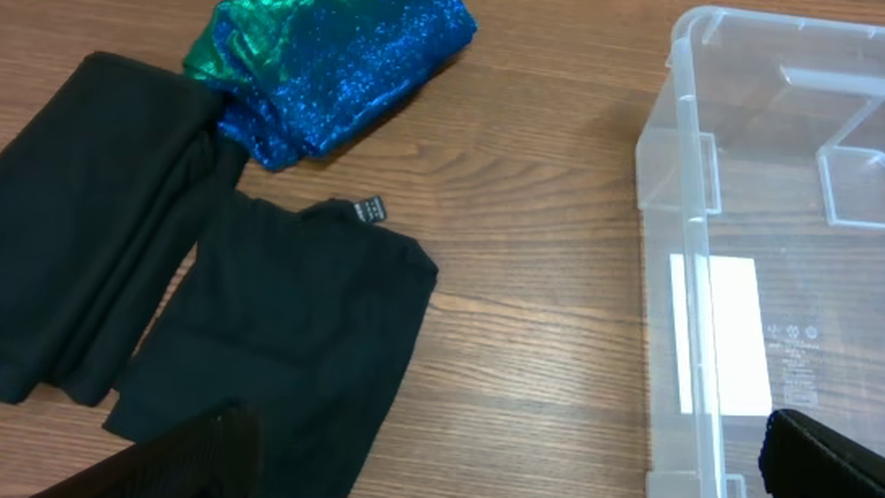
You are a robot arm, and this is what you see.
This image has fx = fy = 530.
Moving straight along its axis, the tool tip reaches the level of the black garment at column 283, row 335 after 9 inches.
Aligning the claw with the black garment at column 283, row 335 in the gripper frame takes 6 inches to the left and 6 inches down.
